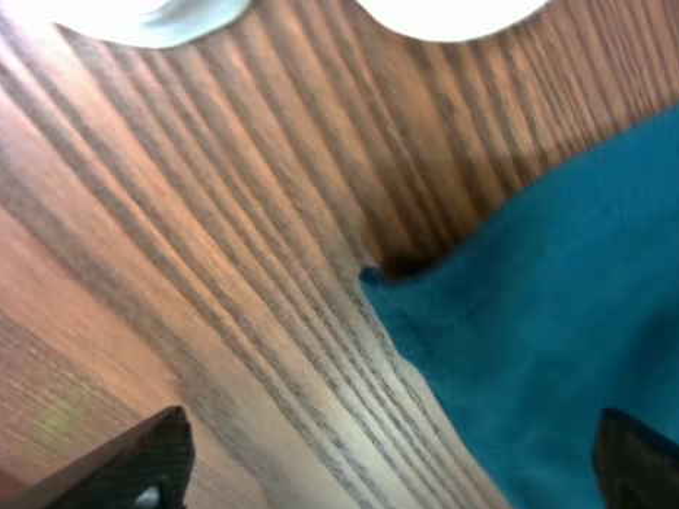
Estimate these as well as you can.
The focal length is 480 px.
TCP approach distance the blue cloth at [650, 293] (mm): 47
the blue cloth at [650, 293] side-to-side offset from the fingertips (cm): 7 to the right
